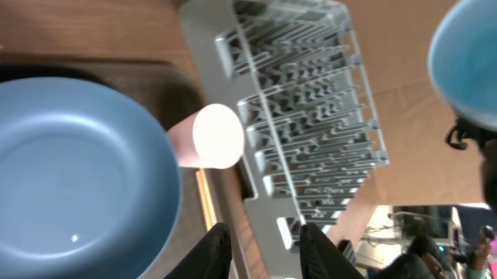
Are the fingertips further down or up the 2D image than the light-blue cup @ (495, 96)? Down.
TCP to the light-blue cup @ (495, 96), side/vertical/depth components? 19.3 centimetres right / 0.8 centimetres up / 14.8 centimetres forward.
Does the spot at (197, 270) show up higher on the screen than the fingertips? No.
